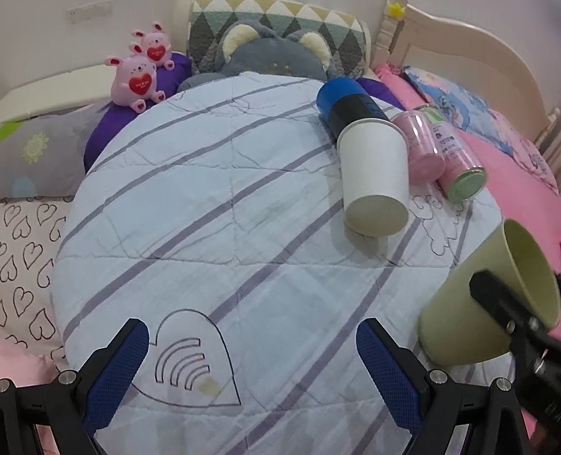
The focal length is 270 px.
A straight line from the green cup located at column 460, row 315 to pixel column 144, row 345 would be 17.9 cm long.
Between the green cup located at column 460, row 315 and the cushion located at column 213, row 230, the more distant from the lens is the cushion.
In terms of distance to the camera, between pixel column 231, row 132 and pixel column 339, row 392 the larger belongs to pixel column 231, row 132.
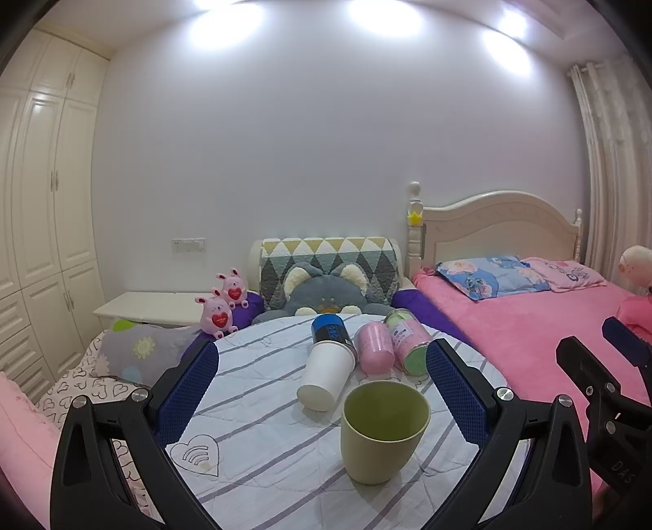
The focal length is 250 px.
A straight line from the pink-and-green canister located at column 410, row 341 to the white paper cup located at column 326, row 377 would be 14.8 cm long.
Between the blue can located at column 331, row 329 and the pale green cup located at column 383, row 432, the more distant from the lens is the blue can.
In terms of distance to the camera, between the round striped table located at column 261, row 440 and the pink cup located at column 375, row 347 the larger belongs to the pink cup.
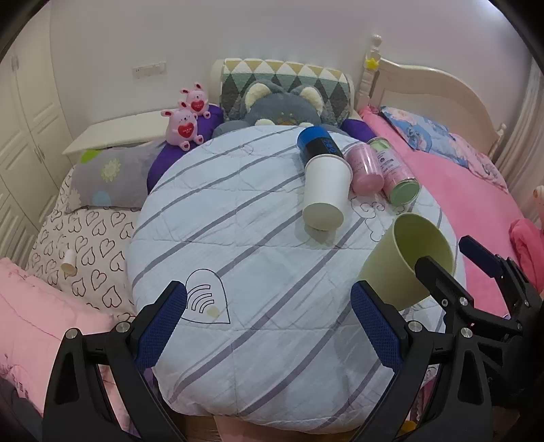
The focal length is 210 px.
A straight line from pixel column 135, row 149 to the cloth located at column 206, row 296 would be 95.1 cm long.
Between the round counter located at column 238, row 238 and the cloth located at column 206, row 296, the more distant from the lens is the round counter.
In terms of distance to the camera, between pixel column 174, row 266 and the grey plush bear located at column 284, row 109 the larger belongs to the grey plush bear located at column 284, row 109.
